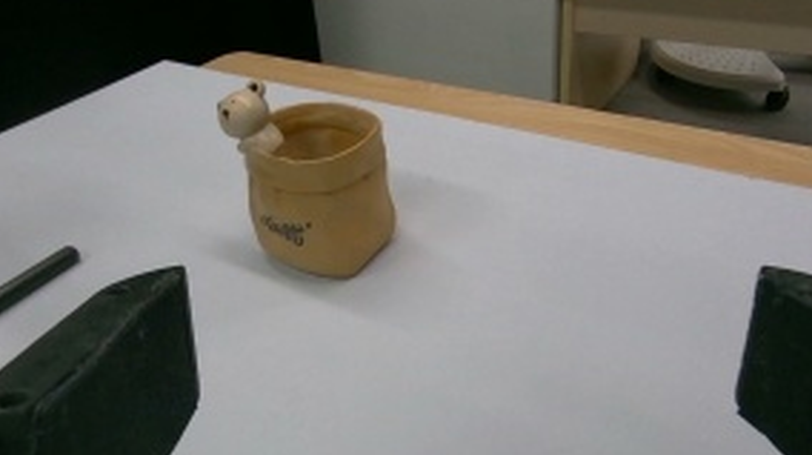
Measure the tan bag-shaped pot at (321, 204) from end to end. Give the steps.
Physical size ≈ 10.2 cm
Opposite edges: (314, 103), (326, 275)
Apparent size = √((326 - 314)² + (275 - 103)²) = 172 px
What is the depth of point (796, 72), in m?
1.94
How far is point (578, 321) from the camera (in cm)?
30.9
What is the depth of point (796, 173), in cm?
42.5
